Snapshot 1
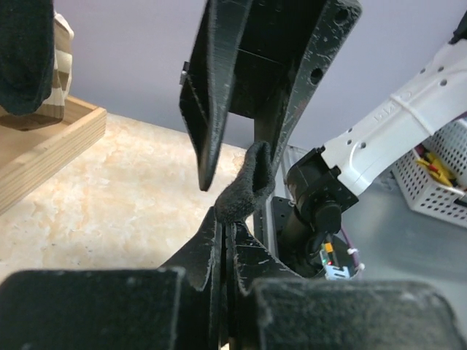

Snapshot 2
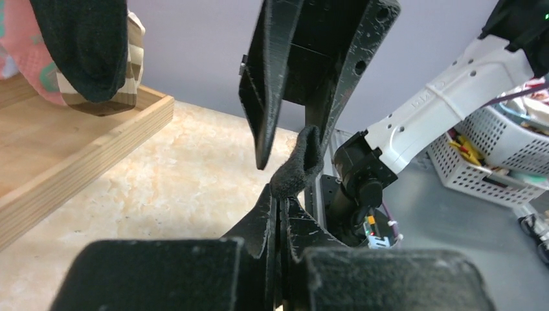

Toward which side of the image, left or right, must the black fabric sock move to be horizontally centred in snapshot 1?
right
